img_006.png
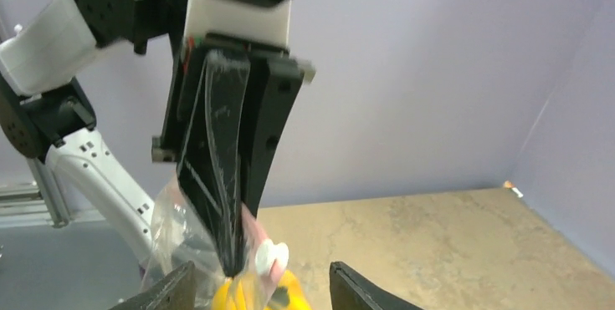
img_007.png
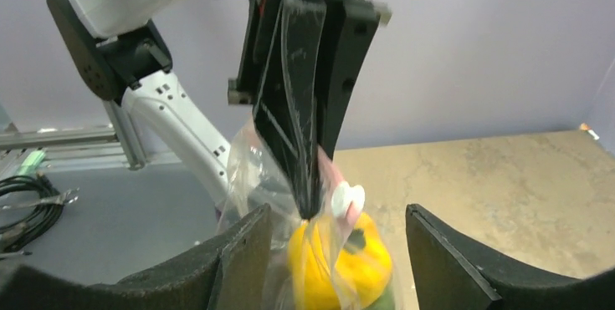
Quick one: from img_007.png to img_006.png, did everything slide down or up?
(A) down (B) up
A
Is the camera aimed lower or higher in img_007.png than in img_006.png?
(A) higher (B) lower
B
